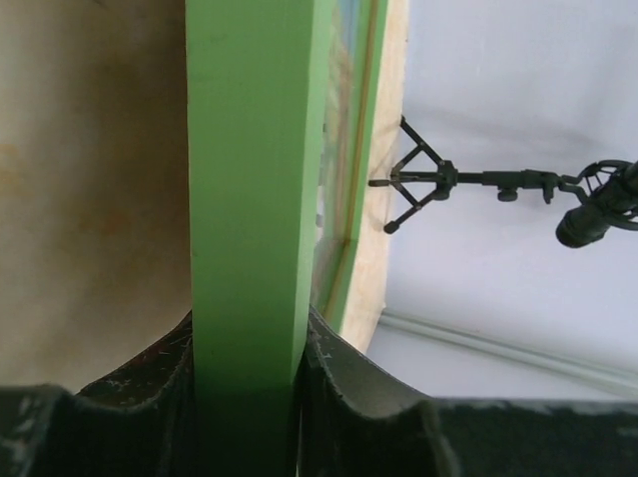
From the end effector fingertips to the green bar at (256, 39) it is 4in.
